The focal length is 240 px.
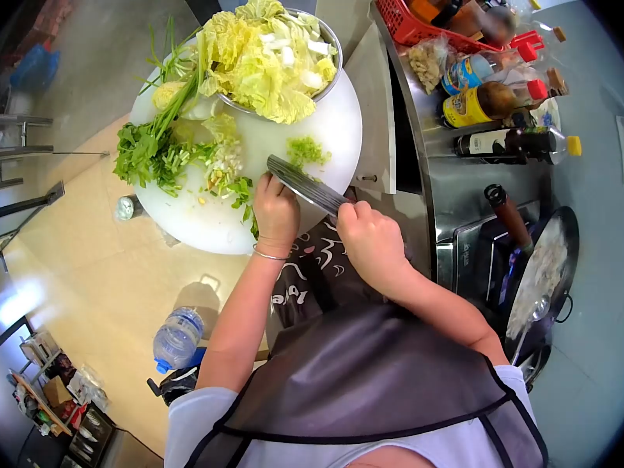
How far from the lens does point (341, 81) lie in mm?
346

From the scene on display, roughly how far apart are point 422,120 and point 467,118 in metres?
0.099

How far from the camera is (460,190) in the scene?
438 millimetres

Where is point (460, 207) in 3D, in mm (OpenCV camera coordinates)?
(323, -60, 446)

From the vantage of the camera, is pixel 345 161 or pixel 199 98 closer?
pixel 199 98

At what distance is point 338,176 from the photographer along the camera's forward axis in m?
0.383

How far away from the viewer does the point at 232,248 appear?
394 mm

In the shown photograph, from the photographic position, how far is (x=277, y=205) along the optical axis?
31.0cm

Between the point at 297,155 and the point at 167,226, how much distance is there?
25.6 cm

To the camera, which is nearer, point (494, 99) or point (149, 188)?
point (494, 99)

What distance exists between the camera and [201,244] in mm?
383

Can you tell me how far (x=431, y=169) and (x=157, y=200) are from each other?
514mm

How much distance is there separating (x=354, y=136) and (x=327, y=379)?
350mm

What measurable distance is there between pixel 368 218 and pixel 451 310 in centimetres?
17.0

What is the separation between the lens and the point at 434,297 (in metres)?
0.274

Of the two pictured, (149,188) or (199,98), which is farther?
(149,188)

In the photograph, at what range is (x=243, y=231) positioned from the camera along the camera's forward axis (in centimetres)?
38.7

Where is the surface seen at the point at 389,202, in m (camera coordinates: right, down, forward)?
(0.244, -0.101, 0.724)

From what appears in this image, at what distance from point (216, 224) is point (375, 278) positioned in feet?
0.869

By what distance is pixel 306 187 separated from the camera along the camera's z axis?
1.024 ft

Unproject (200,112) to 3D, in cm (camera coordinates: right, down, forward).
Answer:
(-16.1, -18.0, 29.0)
